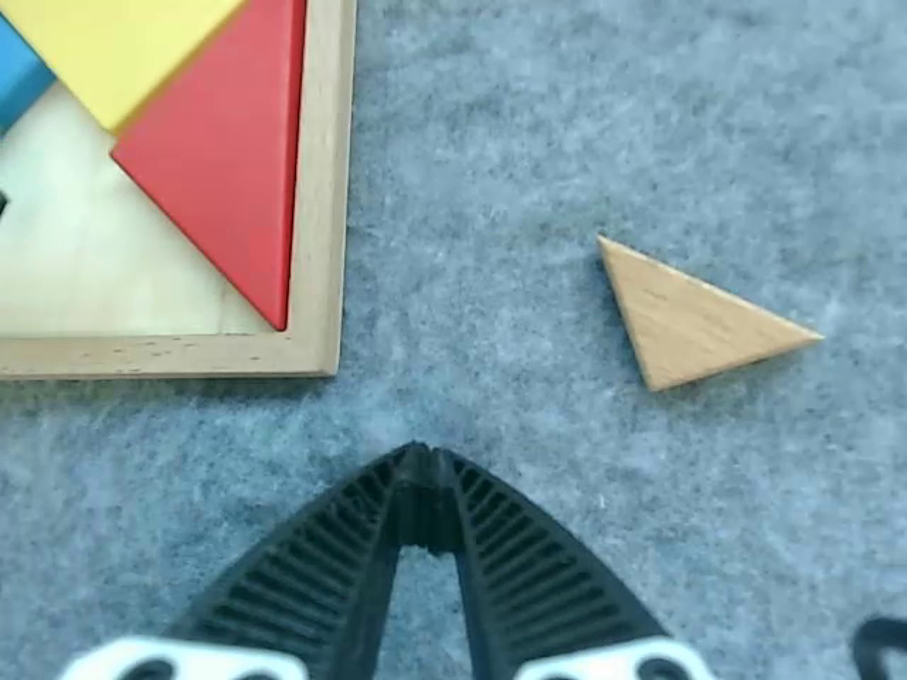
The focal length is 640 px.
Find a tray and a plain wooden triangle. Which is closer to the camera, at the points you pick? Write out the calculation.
Tray: pixel (335, 213), depth ≈ 14.9 cm
Plain wooden triangle: pixel (688, 322), depth ≈ 12.6 cm
Comparison: 12.6 < 14.9
Closer to the camera: plain wooden triangle
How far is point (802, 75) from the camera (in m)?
0.138
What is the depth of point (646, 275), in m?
0.130
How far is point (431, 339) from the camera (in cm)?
14.3
